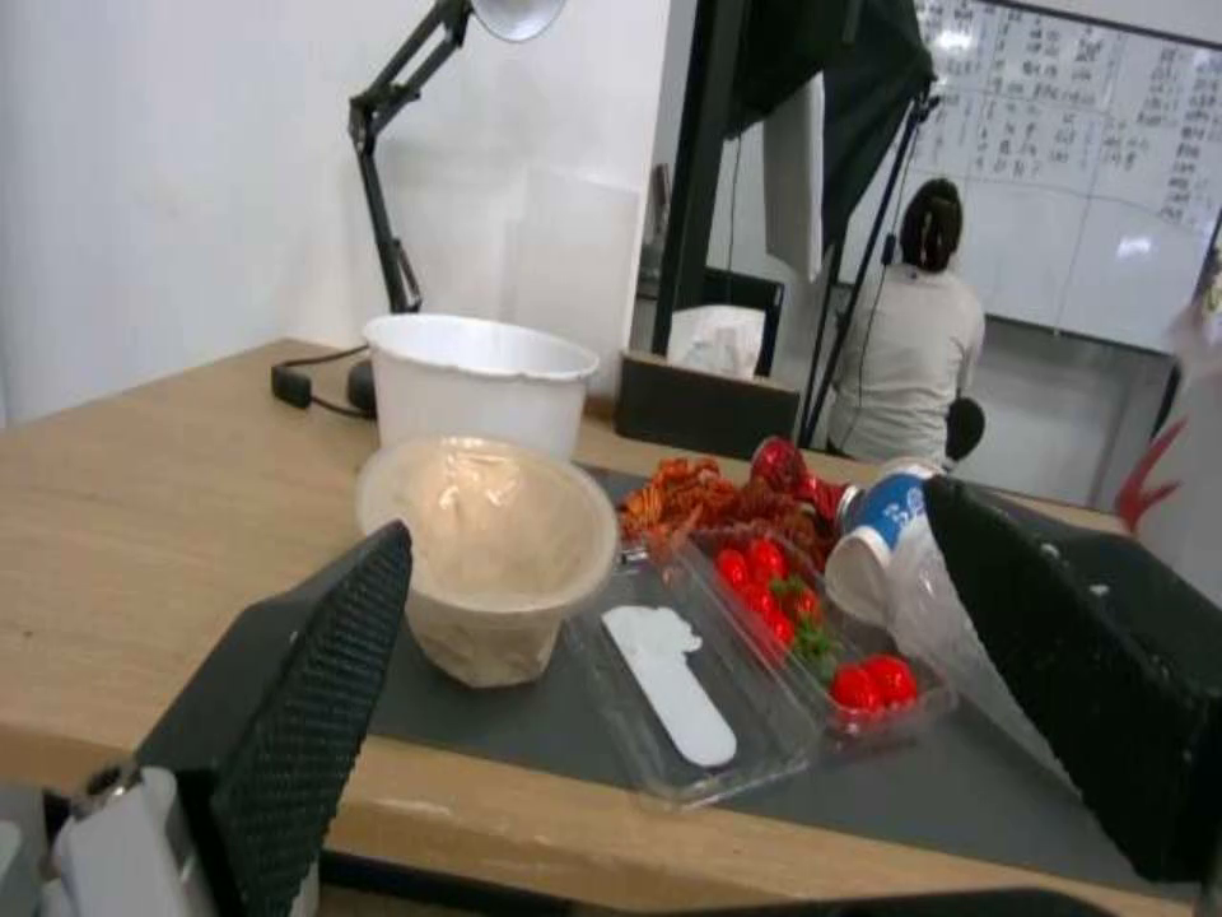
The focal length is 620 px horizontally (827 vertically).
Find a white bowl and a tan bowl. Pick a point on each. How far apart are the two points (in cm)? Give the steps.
White bowl: at (452, 373), depth ≈ 49.3 cm
Tan bowl: at (516, 536), depth ≈ 41.5 cm
Difference across the image ≈ 11.1 cm
Depth difference = 49.3 − 41.5 = 7.8 cm
Distance = √(difference across the image² + depth difference²) = √(11.1² + 7.8²) = 13.6 cm
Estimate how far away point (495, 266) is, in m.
0.848
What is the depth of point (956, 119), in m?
2.390
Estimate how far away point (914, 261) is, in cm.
204.9
